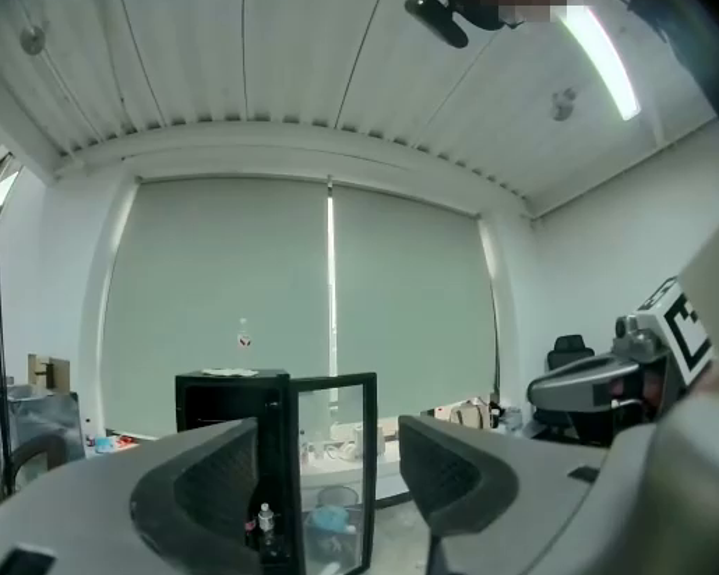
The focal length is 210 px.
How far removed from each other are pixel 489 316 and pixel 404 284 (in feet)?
3.559

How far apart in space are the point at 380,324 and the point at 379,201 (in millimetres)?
1152

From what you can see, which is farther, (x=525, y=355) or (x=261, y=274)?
(x=525, y=355)

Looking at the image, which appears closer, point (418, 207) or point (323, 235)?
point (323, 235)

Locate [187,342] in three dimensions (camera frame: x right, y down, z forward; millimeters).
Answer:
(-1147, 349, 1104)

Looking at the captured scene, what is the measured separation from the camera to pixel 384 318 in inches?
64.59

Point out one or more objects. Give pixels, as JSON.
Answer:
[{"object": "fridge", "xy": [228, 416]}, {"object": "door", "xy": [335, 478]}]

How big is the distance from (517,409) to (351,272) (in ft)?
6.613

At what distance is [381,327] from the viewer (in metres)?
1.613

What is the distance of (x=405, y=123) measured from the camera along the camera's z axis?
166.4cm

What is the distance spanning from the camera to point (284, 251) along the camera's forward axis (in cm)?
151.9

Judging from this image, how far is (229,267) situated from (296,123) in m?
1.369

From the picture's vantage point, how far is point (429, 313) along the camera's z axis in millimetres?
1804

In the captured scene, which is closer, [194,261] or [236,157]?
[194,261]

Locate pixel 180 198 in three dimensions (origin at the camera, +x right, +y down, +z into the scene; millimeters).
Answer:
(-1467, -804, 1362)

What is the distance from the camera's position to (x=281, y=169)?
166.0 centimetres

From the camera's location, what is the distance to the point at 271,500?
61.9 cm

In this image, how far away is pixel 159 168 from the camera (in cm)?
128.1
